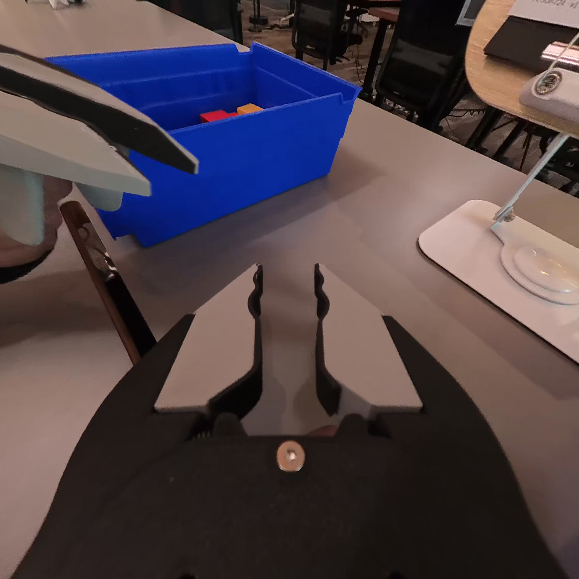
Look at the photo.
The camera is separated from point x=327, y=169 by thirty-four centimetres.
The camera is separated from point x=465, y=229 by thirty centimetres.
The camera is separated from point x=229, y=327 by nine centimetres.
